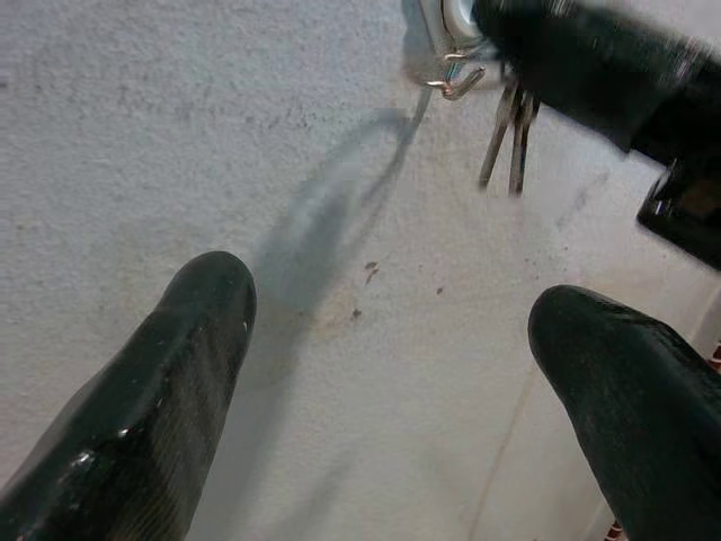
1. Point 204,324 vs the hook at 466,85: is the first one nearer the camera? Answer yes or no.
yes
2. How far into the scene is point 667,371, counting from the camera (mm)?
Around 66 millimeters.
3. Which is at a greater distance from the camera, point 393,43 or point 510,274?
It's point 510,274.
4. Distance of point 539,318 from the lens (mm)?
Close to 101 millimeters.
5. Tell me the distance from the viewpoint to point 196,249. In mm, please.
The depth is 174 millimeters.
6. For this image, determine the depth of point 386,505. In mm, please.
It's about 326 millimeters away.
